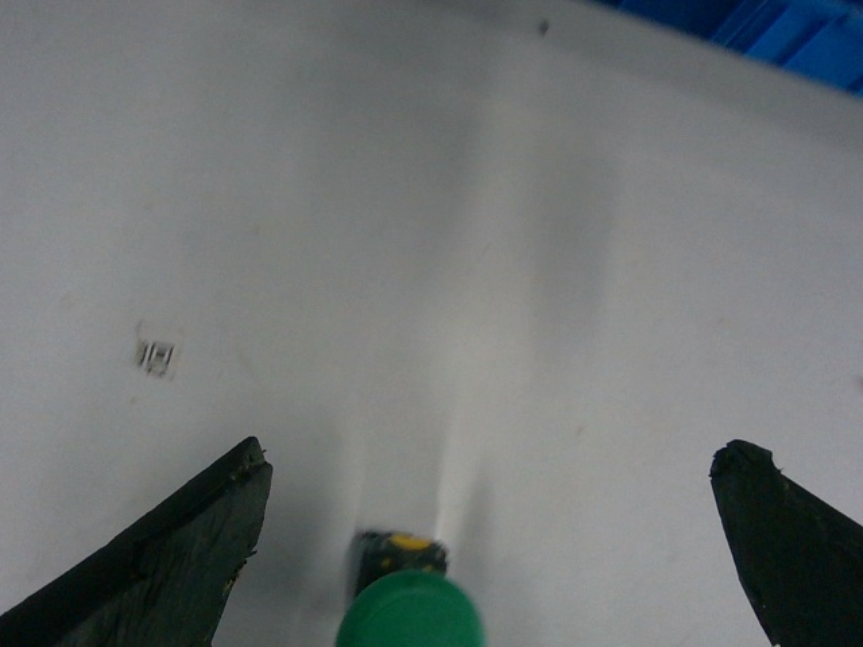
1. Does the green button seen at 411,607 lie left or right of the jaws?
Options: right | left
left
